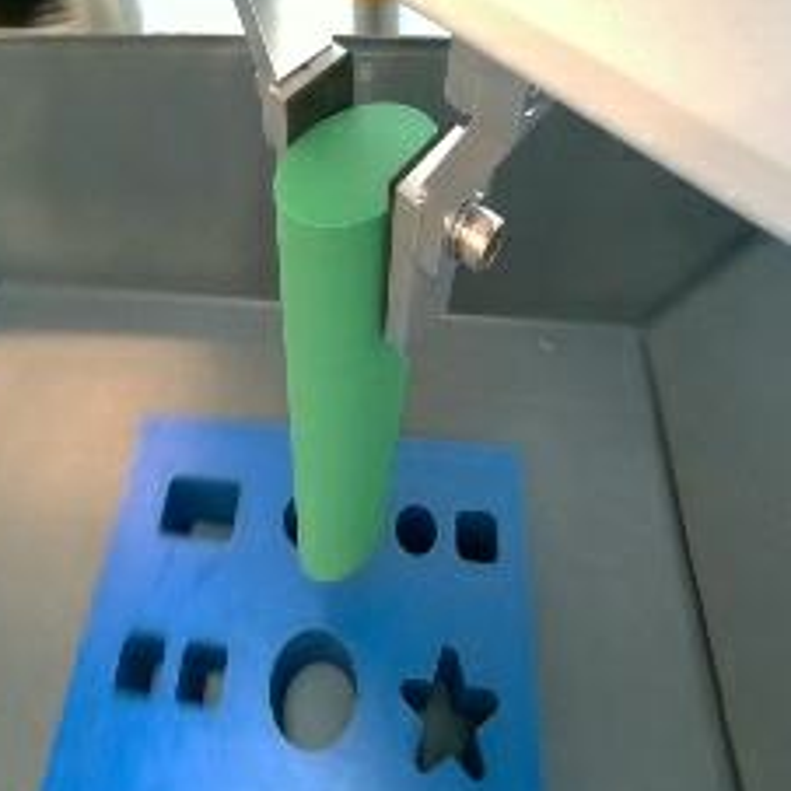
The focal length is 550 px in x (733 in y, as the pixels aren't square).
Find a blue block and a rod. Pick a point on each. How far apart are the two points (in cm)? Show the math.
Blue block: pixel (113, 586), depth ≈ 29.5 cm
Rod: pixel (344, 358), depth ≈ 14.1 cm
Gap across the image ≈ 15.0 cm
Depth gap = 29.5 - 14.1 = 15.4 cm
Total distance = √(gap across the image² + depth gap²) = √(15.0² + 15.4²) = 21.5 cm
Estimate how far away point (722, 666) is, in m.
0.301
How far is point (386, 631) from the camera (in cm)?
27.9
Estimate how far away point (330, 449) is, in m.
0.169
